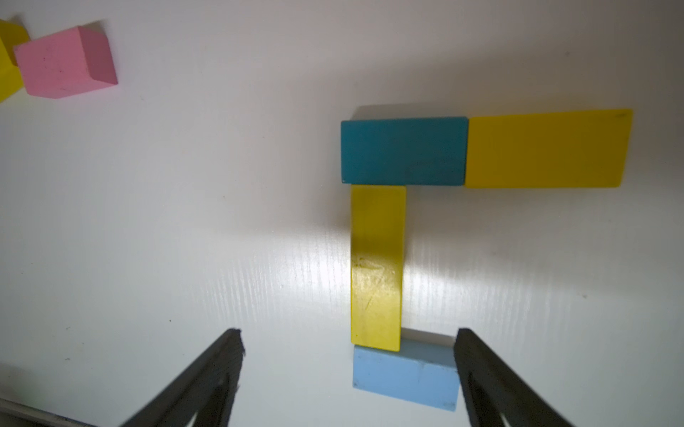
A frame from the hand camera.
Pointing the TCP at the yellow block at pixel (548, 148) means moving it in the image up.
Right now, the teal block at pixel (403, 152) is 8.6 cm from the gripper tips.
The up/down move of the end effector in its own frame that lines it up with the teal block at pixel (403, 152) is 5.9 cm up.
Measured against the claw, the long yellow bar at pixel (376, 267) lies right.
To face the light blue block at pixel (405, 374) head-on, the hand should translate 3.5 cm right and 5.4 cm down.
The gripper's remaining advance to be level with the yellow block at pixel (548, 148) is 4.3 cm.
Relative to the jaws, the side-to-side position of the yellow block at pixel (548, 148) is 8.9 cm right.
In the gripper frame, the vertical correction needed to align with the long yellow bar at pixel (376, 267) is 0.3 cm up.
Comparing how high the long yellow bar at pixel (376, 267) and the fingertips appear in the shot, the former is higher.
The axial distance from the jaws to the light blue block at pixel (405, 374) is 2.3 cm.
